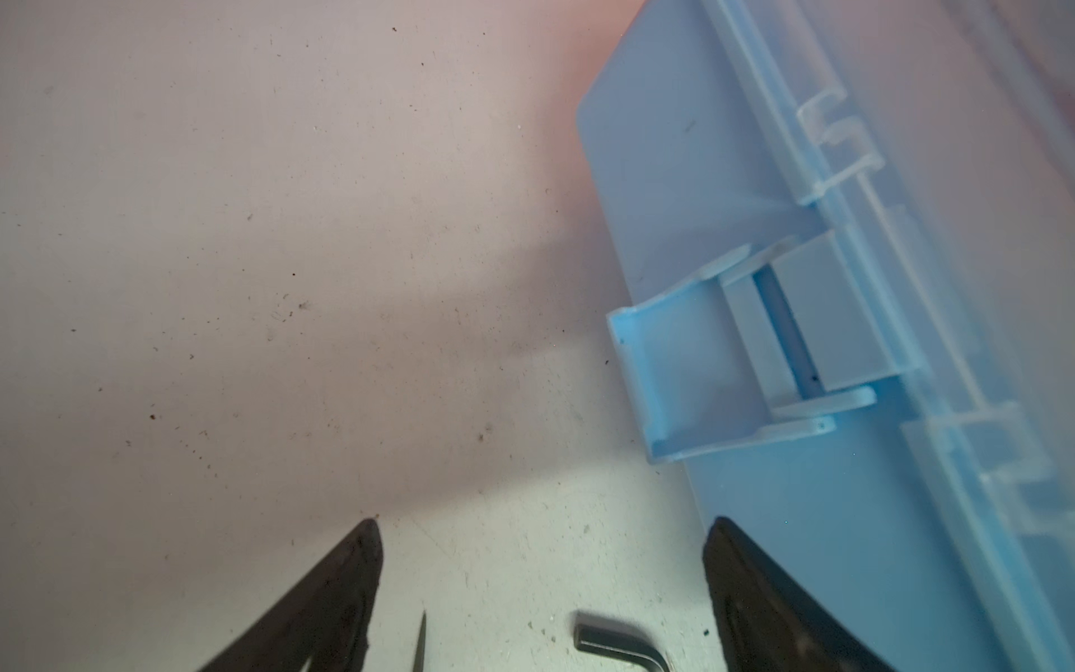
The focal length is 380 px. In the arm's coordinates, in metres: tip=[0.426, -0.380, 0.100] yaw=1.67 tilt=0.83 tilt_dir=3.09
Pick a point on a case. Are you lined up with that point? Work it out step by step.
Case: at (669, 174)
Spot straight below the gripper: (507, 517)
Gap right in the picture ~ 0.045 m
Gap up in the picture ~ 0.105 m
Picture right, in the arm's axes = (cos(yaw), sin(yaw)) = (cos(1.67), sin(1.67)) = (-0.099, 0.995)
Picture up, in the arm's axes = (-sin(yaw), cos(yaw)) = (-0.995, -0.099)
Move = gap right * picture right + gap up * picture up = 0.045 * (-0.099, 0.995) + 0.105 * (-0.995, -0.099) = (-0.109, 0.034) m
Target = tip + move = (0.426, -0.380) + (-0.109, 0.034) = (0.317, -0.346) m
Distance to move = sqrt((-0.109)**2 + 0.034**2) = 0.114 m
Lined up (within 0.02 m)? 0.114 >= 0.02, so no
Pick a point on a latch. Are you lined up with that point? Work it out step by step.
Latch: at (669, 372)
Spot straight below the gripper: (507, 517)
Gap right in the picture ~ 0.048 m
Gap up in the picture ~ 0.046 m
Picture right, in the arm's axes = (cos(yaw), sin(yaw)) = (cos(1.67), sin(1.67)) = (-0.099, 0.995)
Picture up, in the arm's axes = (-sin(yaw), cos(yaw)) = (-0.995, -0.099)
Move = gap right * picture right + gap up * picture up = 0.048 * (-0.099, 0.995) + 0.046 * (-0.995, -0.099) = (-0.051, 0.043) m
Target = tip + move = (0.426, -0.380) + (-0.051, 0.043) = (0.375, -0.337) m
Distance to move = sqrt((-0.051)**2 + 0.043**2) = 0.067 m
Lined up (within 0.02 m)? 0.067 >= 0.02, so no
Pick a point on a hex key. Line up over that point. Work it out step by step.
Hex key: at (622, 649)
Spot straight below the gripper: (507, 517)
Gap right in the picture ~ 0.048 m
Gap up in the picture ~ -0.048 m
Picture right, in the arm's axes = (cos(yaw), sin(yaw)) = (cos(1.67), sin(1.67)) = (-0.099, 0.995)
Picture up, in the arm's axes = (-sin(yaw), cos(yaw)) = (-0.995, -0.099)
Move = gap right * picture right + gap up * picture up = 0.048 * (-0.099, 0.995) + (-0.048) * (-0.995, -0.099) = (0.043, 0.053) m
Target = tip + move = (0.426, -0.380) + (0.043, 0.053) = (0.469, -0.327) m
Distance to move = sqrt(0.043**2 + 0.053**2) = 0.068 m
Lined up to begin with (within 0.02 m)? 0.068 >= 0.02, so no
